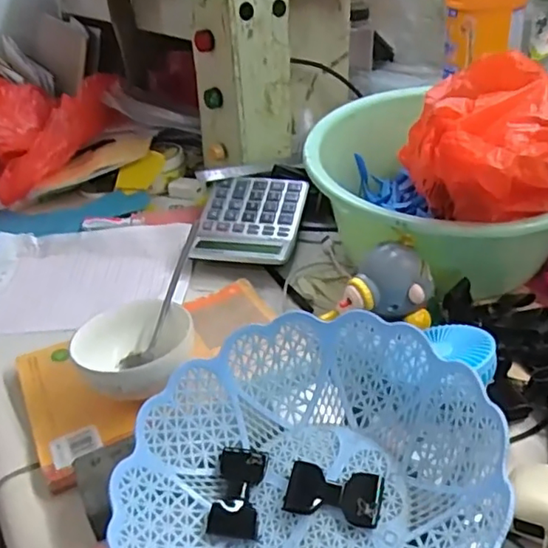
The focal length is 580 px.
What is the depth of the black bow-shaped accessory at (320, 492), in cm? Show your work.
Edge pixels: (287, 486), (381, 504)
Real size ≈ 6.6 cm
Size in pixels = √((381 − 287)² + (504 − 486)²) = 96 px
Distance from the camera = focal length × real size / size in pixels = 580 × 6.6 / 96 = 39.9 cm
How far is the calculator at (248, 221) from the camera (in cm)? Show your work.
Edge pixels: (189, 255), (308, 184)
Real size ≈ 18.2 cm
Size in pixels = √((308 − 189)² + (255 − 184)²) = 139 px
Distance from the camera = focal length × real size / size in pixels = 580 × 18.2 / 139 = 75.9 cm
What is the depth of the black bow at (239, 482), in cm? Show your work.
Edge pixels: (241, 448), (229, 538)
Real size ≈ 6.5 cm
Size in pixels = √((241 − 229)² + (538 − 448)²) = 91 px
Distance from the camera = focal length × real size / size in pixels = 580 × 6.5 / 91 = 41.4 cm
